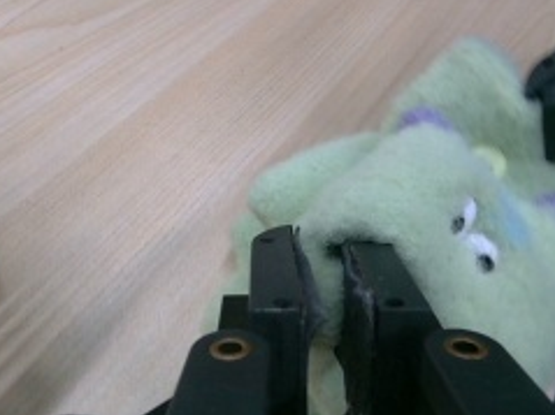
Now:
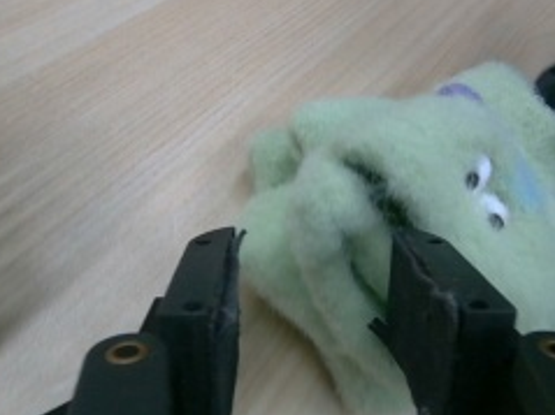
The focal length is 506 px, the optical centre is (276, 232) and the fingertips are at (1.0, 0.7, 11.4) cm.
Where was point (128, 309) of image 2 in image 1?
[126, 402]
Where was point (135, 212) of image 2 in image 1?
[127, 311]
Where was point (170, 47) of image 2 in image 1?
[148, 149]
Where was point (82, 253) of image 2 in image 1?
[83, 357]
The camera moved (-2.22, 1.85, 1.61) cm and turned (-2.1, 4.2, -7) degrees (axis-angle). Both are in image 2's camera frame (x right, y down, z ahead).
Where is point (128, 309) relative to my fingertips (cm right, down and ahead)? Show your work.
Same point in image 1: (126, 402)
Lens distortion: small
With the camera's turn undone = (126, 402) rotated by (2.1, -4.2, 7) degrees = (68, 364)
Parallax in x = 68 − 128 = -60 px
Pixels from centre = 68 − 276 = -208 px
Depth = (focal length × move right − pixels from centre × move ahead) ÷ parallax = (506 × (-2.22) − (-208) × 1.61) ÷ (-60) = (-1123.32 − (-334.88)) ÷ (-60) = -788.44 ÷ (-60) = 13.1 cm
Right of the camera = (x − centre x) × depth ÷ focal length = (128 − 276) × 13.1 ÷ 506 = -3.8 cm
Down from the camera = (y − centre y) × depth ÷ focal length = (309 − 232) × 13.1 ÷ 506 = 2.0 cm
From the fingertips = (right, down, depth) − fingertips = (-3.8, 2.0, 13.1) − (1.0, 0.7, 11.4) = (-4.8, 1.3, 1.7) cm
Between the fingers? maybe
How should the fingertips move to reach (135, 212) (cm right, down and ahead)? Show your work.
Same point in image 1: (127, 311)
Lens distortion: small
With the camera's turn undone = (127, 311) rotated by (2.1, -4.2, 7) degrees = (79, 273)
Parallax in y = 273 − 212 = 61 px
Pixels from centre = 273 − 232 = 41 px
Depth = (focal length × move down − pixels from centre × move ahead) ÷ parallax = (506 × 1.85 − 41 × 1.61) ÷ 61 = (936.1 − 66.01) ÷ 61 = 870.09 ÷ 61 = 14.3 cm
Right of the camera = (x − centre x) × depth ÷ focal length = (135 − 276) × 14.3 ÷ 506 = -4.0 cm
Down from the camera = (y − centre y) × depth ÷ focal length = (212 − 232) × 14.3 ÷ 506 = -0.6 cm
From the fingertips = (right, down, depth) − fingertips = (-4.0, -0.6, 14.3) − (1.0, 0.7, 11.4) = (-5.0, -1.3, 2.9) cm
Between the fingers? no
